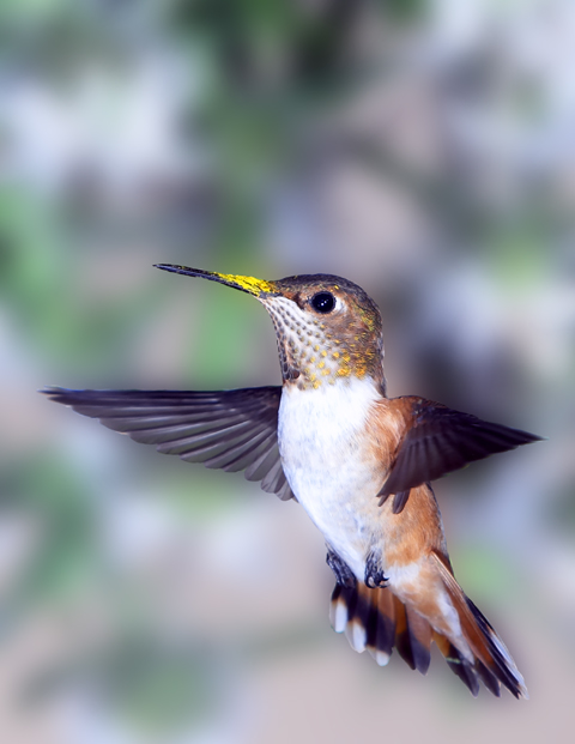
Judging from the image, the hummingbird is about 7.6 cm long.
